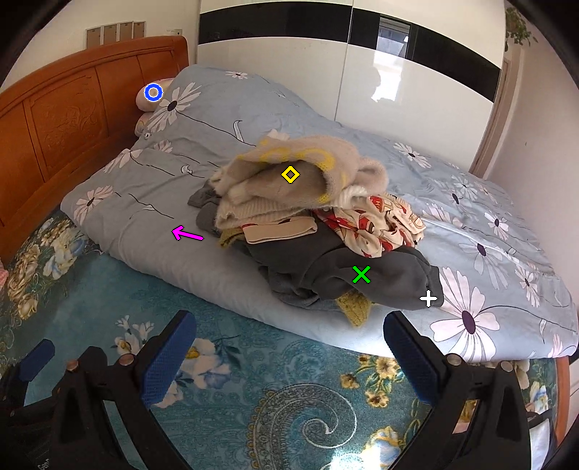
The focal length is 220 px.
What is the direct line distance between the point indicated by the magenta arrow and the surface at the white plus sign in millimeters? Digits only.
490
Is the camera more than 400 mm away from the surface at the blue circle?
yes
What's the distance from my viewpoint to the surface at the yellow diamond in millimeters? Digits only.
309
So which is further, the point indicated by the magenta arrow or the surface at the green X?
point indicated by the magenta arrow
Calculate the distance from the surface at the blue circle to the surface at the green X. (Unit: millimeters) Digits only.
1096
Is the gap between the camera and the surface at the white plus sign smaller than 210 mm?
no
